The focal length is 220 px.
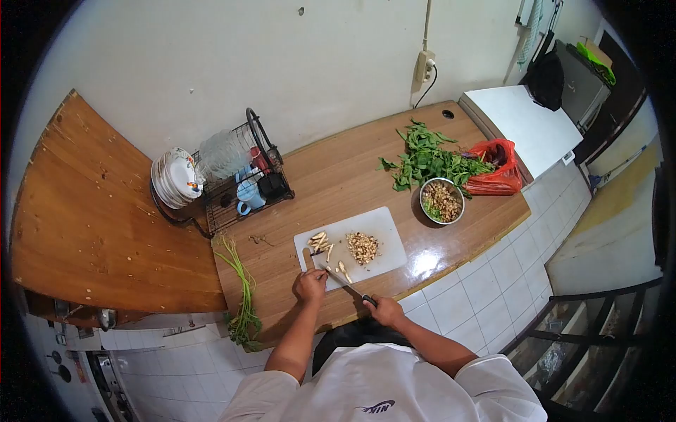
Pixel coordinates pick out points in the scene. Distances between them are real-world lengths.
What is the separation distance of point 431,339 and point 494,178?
0.665 metres

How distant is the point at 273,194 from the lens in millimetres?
752

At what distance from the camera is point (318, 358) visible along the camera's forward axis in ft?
1.942

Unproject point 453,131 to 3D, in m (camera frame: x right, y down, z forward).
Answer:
(0.559, -0.410, 0.882)

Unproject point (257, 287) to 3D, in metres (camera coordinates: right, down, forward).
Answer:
(-0.305, 0.271, 0.751)

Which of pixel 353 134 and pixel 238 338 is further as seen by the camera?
pixel 353 134

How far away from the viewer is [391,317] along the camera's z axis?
55.2 cm

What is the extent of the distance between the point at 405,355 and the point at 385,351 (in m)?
0.050

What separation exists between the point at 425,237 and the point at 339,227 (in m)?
0.324

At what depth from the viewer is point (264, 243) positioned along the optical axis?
79.8 centimetres

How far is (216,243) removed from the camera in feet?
2.683

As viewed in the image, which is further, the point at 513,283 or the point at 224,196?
the point at 513,283

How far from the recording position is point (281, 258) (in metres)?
0.774

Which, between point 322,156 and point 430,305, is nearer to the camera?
point 322,156

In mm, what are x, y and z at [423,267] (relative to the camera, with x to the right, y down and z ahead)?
(307, 183, 717)

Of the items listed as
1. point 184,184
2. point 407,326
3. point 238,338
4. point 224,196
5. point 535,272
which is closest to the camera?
point 407,326

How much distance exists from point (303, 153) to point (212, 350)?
1.658 meters

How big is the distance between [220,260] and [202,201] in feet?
0.970

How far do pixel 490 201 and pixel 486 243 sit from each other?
0.183 m

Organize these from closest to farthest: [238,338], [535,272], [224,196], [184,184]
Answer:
[184,184], [238,338], [224,196], [535,272]

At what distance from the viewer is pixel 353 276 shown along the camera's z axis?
728 mm

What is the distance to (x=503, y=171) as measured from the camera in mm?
695

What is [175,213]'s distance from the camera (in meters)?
0.605
